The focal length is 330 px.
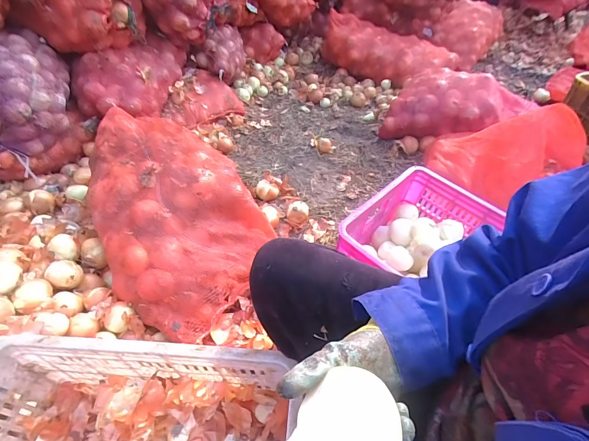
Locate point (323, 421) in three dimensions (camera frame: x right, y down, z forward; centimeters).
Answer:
(2.2, 14.8, 24.2)

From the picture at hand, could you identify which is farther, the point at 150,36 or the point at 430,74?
the point at 430,74

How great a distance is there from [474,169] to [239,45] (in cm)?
121.0

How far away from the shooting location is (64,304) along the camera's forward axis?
30.75 inches

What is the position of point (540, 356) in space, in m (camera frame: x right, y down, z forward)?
(0.159, 0.088, 0.213)

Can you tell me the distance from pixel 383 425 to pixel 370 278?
21.1 centimetres

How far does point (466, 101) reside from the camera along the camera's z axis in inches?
54.55

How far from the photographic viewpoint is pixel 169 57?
1333mm

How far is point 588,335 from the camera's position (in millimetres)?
195

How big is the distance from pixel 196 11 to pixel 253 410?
137.5cm

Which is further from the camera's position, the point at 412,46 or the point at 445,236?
the point at 412,46

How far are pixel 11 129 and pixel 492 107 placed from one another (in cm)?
173.3

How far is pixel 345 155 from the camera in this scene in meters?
1.42

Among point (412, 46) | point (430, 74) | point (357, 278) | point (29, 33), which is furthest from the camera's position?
point (412, 46)

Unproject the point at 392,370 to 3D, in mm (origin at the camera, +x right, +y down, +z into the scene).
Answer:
(90, 139, 305)

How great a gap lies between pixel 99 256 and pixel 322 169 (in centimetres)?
83.1

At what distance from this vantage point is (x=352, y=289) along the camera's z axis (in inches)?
16.58

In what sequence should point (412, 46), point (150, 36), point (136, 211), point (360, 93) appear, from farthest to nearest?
1. point (412, 46)
2. point (360, 93)
3. point (150, 36)
4. point (136, 211)

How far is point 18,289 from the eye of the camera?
0.75 meters

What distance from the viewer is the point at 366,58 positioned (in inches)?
83.04

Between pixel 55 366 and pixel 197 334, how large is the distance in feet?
0.90

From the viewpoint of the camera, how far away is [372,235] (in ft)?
3.04

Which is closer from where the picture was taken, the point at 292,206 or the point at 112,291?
the point at 112,291
